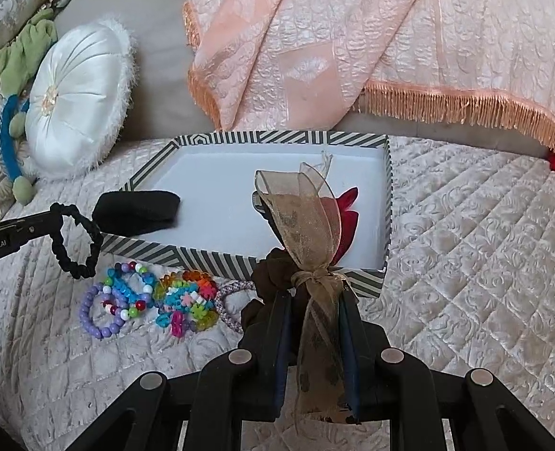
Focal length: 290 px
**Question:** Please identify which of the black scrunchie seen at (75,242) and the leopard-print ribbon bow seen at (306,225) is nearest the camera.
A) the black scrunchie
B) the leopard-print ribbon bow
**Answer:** B

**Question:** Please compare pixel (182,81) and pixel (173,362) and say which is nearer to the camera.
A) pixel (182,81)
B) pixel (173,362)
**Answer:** B

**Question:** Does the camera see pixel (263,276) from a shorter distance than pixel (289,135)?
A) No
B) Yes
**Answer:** B

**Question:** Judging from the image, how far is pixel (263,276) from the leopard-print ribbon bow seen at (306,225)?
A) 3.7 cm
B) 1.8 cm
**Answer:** A

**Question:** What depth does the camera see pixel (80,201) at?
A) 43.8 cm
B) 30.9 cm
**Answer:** A

